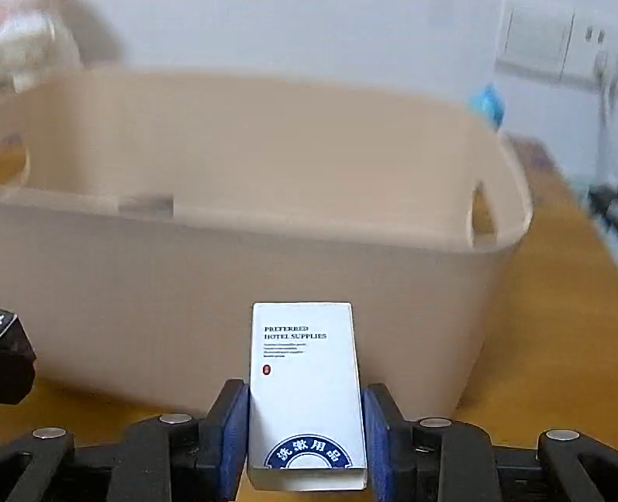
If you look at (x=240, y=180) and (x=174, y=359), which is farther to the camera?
(x=240, y=180)

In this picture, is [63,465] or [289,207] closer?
[63,465]

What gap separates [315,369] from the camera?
0.491ft

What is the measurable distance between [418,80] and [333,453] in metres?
0.633

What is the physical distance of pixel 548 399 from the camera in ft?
1.010

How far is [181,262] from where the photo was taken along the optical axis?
0.212 meters

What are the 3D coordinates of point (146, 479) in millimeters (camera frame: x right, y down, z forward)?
(-23, 33, 76)

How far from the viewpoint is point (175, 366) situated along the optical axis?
248mm

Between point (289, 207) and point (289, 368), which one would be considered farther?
point (289, 207)

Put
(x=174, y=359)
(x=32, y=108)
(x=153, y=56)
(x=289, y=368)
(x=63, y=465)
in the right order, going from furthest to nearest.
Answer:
1. (x=153, y=56)
2. (x=32, y=108)
3. (x=174, y=359)
4. (x=289, y=368)
5. (x=63, y=465)

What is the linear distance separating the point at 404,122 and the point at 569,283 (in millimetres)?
181

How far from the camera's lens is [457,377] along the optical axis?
0.799ft

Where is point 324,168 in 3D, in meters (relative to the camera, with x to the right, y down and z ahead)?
(0.011, -0.058, 0.404)

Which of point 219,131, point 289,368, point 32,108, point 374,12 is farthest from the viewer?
point 374,12

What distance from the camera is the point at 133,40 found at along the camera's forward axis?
0.696m

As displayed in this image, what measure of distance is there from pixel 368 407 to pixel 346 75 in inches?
24.63

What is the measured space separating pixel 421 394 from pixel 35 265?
0.175m

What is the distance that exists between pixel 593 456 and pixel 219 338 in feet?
0.565

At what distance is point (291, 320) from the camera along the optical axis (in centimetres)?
16.2

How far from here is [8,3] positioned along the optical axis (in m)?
0.568

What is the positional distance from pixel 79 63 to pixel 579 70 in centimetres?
63.8

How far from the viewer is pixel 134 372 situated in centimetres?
25.5

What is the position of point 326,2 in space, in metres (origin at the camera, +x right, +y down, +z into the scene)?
(0.021, -0.299, 0.654)
